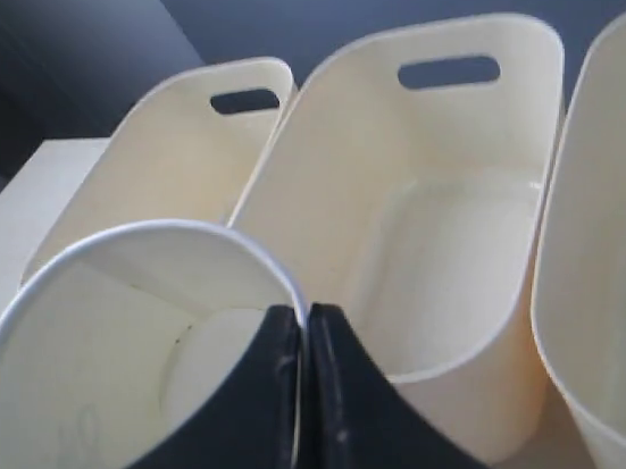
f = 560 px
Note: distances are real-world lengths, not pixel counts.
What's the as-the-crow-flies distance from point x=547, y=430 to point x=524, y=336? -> 4.9 in
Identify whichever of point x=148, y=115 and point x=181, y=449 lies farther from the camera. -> point x=148, y=115
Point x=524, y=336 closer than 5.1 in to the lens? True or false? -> false
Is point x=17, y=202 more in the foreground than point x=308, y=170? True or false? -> false
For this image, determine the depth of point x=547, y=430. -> 13.5 in
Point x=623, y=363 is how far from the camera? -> 13.4 in
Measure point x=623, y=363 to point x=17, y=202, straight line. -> 31.4 in
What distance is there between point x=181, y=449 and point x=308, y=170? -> 13.6 in
